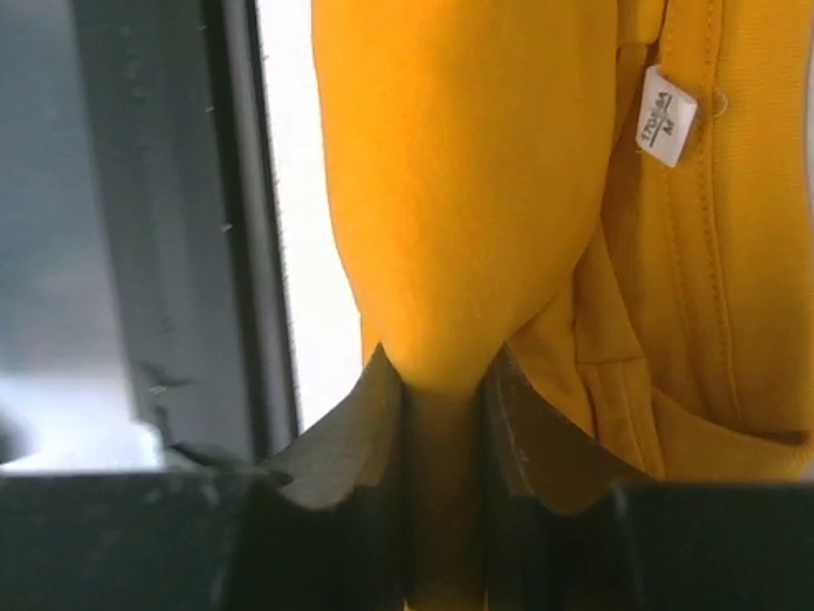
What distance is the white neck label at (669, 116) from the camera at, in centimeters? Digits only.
12.7
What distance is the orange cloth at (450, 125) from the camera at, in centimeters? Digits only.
9.9
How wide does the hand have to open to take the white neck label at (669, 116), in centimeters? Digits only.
1.1
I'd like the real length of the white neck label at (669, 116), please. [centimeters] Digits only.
1.5
